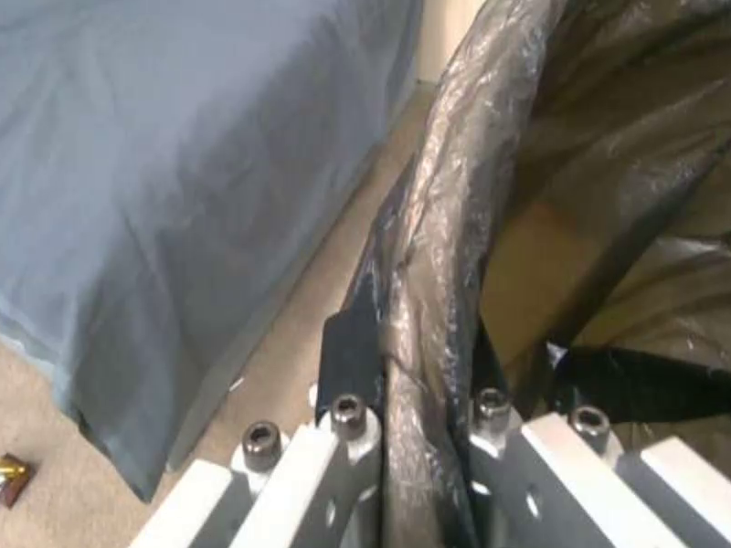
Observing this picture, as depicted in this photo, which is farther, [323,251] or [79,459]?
[323,251]

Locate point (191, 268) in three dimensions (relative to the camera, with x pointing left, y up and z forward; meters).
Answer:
(0.166, 0.003, 0.427)

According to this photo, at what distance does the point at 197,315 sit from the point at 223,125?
0.475 ft

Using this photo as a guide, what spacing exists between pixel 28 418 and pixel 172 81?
451mm

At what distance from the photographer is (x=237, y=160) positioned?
45.4 centimetres

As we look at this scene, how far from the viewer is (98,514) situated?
1.781ft

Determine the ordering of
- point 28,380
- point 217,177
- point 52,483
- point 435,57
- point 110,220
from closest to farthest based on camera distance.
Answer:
point 110,220
point 217,177
point 52,483
point 28,380
point 435,57

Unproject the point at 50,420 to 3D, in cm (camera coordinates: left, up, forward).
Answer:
(45.5, -15.9, 63.1)

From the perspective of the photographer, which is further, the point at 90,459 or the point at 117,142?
the point at 90,459

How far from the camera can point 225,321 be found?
19.44 inches

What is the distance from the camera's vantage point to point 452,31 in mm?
930

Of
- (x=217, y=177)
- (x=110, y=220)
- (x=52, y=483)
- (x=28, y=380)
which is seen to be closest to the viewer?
(x=110, y=220)

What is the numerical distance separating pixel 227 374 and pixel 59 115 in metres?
0.281

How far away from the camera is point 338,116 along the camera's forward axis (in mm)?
598

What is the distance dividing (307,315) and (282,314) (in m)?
0.039

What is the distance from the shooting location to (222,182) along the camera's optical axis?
0.442 meters

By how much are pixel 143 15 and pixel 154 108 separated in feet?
0.653

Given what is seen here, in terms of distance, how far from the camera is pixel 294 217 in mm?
563

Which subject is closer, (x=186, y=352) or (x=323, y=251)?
(x=186, y=352)

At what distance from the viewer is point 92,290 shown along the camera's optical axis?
1.156 feet

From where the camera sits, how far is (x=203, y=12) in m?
0.570

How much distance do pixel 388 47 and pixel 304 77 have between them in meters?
0.214

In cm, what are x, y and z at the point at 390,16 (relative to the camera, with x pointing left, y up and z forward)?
(-3.8, 28.8, 68.0)
